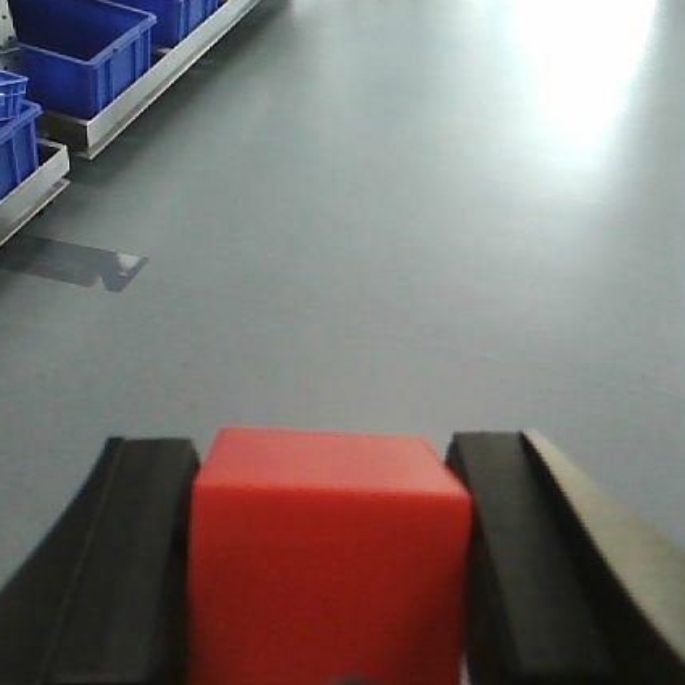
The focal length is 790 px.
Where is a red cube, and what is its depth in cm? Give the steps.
Pixel: (331, 535)
Endpoints: (190, 556), (466, 556)
Span in pixels = 466 − 190 = 276 px
Physical span ≈ 3.4 cm
Distance from the camera = focal length × physical span / span in pixels = 790 × 3.4 / 276 = 9.7 cm
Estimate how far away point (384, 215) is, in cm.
200.0
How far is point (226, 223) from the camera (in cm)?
200.8
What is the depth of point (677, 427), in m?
1.419
